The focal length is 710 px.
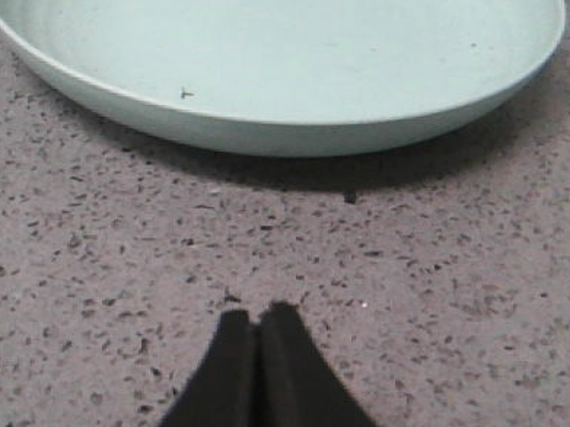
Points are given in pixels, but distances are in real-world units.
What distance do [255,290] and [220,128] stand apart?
0.041 m

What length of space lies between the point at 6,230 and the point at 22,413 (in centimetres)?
5.3

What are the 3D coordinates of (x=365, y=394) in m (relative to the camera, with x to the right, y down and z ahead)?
(0.017, 0.038, 0.154)

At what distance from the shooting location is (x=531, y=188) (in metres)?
0.209

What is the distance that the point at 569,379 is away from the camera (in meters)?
0.161

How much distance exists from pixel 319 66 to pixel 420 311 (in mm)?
104

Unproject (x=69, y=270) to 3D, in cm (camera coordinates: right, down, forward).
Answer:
(-5.1, 1.3, 17.0)

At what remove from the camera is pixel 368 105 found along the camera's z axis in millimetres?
227

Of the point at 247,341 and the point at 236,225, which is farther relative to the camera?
the point at 236,225

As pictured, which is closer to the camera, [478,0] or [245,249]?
[245,249]

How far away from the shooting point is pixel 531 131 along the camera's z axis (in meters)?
0.230

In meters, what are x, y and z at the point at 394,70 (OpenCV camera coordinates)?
(0.038, -0.049, 0.244)

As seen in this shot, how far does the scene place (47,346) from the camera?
0.507 ft

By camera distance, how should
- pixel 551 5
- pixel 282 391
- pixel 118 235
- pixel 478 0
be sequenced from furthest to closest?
pixel 478 0, pixel 551 5, pixel 118 235, pixel 282 391

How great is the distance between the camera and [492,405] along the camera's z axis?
155 millimetres

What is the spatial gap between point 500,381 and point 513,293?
0.089 ft

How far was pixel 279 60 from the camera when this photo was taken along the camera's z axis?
0.243m

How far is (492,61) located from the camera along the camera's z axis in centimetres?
24.8

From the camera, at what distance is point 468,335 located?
0.550ft

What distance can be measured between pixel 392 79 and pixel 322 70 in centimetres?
2.4

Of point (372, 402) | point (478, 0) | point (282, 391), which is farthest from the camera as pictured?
point (478, 0)

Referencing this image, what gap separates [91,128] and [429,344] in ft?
0.377
